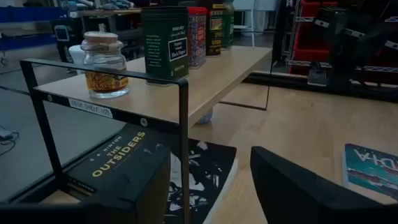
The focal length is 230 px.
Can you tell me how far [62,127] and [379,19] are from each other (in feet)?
7.68

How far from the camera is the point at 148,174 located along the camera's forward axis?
0.07 meters

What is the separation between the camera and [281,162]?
0.279 feet

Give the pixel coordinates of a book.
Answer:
(176, 178)

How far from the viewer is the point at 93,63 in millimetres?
229

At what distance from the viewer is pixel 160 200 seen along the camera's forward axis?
0.08m

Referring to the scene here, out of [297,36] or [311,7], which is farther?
[297,36]

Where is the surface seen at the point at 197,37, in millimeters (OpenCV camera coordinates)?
(-3, -105, 320)

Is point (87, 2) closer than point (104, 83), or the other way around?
point (104, 83)

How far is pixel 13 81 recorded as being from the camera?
3.43 m

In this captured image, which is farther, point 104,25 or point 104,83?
point 104,25

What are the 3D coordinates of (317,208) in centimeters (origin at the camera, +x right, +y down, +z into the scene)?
(3.1, 2.6, 6.0)

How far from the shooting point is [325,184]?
0.07 meters

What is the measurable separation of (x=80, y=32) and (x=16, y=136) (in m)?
2.14

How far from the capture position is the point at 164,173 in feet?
0.28

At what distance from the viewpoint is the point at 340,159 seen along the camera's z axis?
37.5 centimetres

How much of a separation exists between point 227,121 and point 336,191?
0.44 m

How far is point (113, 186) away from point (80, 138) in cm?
209.8
